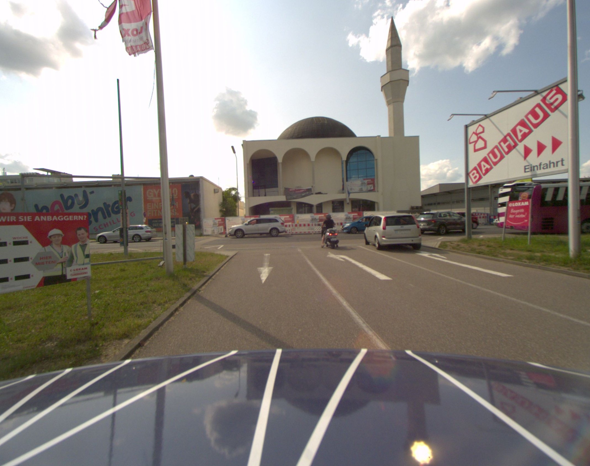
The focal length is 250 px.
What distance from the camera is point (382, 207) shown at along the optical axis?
3329 cm

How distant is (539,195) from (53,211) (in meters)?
47.6

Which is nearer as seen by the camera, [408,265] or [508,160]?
[408,265]

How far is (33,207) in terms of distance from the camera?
30098 mm

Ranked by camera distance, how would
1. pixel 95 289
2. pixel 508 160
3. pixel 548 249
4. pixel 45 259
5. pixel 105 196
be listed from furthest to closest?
pixel 105 196 > pixel 508 160 > pixel 548 249 > pixel 95 289 > pixel 45 259

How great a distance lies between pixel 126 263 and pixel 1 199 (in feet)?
123

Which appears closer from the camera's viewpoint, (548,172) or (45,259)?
(45,259)

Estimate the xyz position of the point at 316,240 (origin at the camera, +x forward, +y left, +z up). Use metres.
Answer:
(17.55, -1.42, -0.52)

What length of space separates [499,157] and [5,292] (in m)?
14.6

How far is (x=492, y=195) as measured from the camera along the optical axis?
3460cm

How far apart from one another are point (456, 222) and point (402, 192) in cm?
1568

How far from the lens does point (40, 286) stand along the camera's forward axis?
3.19 metres

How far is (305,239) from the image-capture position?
730 inches

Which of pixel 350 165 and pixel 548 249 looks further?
pixel 350 165

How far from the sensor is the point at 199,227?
105 feet

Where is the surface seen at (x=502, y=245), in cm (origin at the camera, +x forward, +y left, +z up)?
(1059, -821, -48)

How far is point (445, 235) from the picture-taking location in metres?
18.4

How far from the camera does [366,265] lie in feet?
28.1

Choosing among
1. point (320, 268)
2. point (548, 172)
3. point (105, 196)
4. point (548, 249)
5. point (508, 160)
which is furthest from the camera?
point (105, 196)

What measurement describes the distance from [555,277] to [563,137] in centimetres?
494

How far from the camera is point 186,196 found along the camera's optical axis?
3149 centimetres

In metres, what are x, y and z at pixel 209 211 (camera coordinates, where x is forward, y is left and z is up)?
(33.47, 11.76, 2.96)

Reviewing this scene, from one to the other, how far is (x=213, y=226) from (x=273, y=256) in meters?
17.1
